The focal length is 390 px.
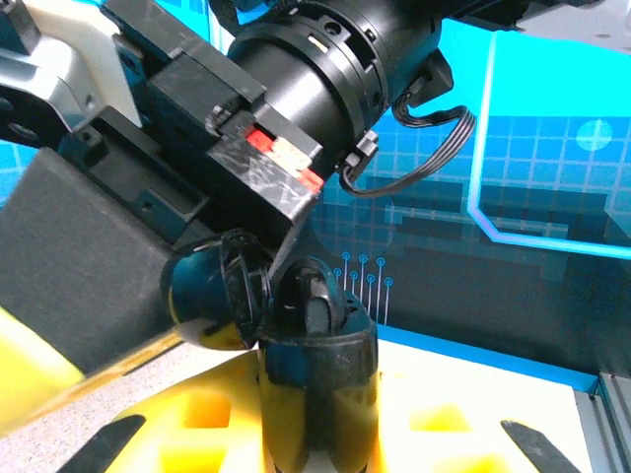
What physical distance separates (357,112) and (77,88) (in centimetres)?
9.3

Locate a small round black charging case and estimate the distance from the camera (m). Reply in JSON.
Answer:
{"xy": [315, 360], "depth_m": 0.055}

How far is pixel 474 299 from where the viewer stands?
0.691 metres

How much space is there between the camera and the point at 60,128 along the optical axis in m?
0.129

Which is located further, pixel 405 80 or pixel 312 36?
pixel 405 80

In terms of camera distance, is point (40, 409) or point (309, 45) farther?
point (309, 45)

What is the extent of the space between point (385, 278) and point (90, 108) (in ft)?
2.218

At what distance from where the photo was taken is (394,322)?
0.778 m

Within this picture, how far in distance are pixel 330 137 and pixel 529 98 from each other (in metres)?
0.583

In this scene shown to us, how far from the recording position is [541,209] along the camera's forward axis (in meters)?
0.607

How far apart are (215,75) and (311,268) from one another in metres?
0.048

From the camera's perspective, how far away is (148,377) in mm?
613

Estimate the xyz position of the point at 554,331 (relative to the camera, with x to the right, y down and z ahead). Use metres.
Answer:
(0.404, 0.162, 0.642)

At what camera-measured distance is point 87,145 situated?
0.327 feet

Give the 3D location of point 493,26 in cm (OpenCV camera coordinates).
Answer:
(8.5, -10.0, 18.1)

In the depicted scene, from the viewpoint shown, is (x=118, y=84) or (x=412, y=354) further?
(x=412, y=354)

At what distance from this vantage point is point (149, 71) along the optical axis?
0.090 m

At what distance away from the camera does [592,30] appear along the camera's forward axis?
171mm
